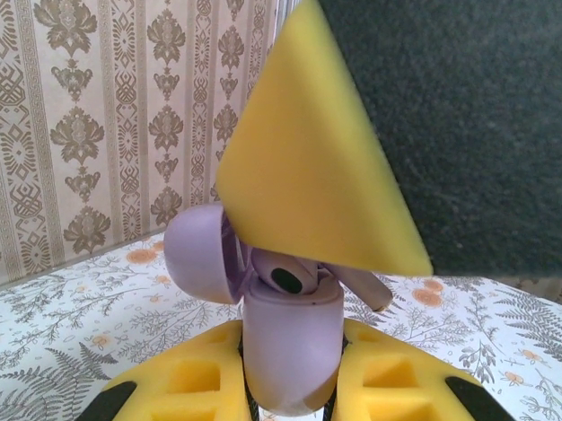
How far does pixel <283, 287> lie from the point of view of this shot? Give it in cm. Tell me briefly. Pixel <283, 287> appears at a camera distance of 6.4 cm.
How far does the smooth lilac charging case seen at <289, 346> lie from the point of view of this shot? Give it in cm. Use a full sentence. The smooth lilac charging case seen at <289, 346> appears at a camera distance of 6.2 cm.
How far does the lilac earbud seen at <285, 277> lie from the point of view of this shot? Give it in cm. Use a full sentence. The lilac earbud seen at <285, 277> appears at a camera distance of 6.4 cm.
How far does pixel <291, 312> lie from the point of view of this shot? Give it in cm. Tell me briefly. Pixel <291, 312> appears at a camera distance of 6.1 cm.
How far does pixel <153, 276> lie from the point of view of this shot? Give it in cm. Tell me briefly. Pixel <153, 276> appears at a camera distance of 45.9 cm.
How far does pixel <33, 273> lie from the point of view of this shot? Give it in cm. Tell me briefly. Pixel <33, 273> appears at a camera distance of 45.9 cm.
Calculate the distance from the smooth lilac charging case seen at <289, 346> to the lilac earbud seen at <285, 277>. Give it in cm. Use a full sentence. As the crow flies, the smooth lilac charging case seen at <289, 346> to the lilac earbud seen at <285, 277> is 1.2 cm.
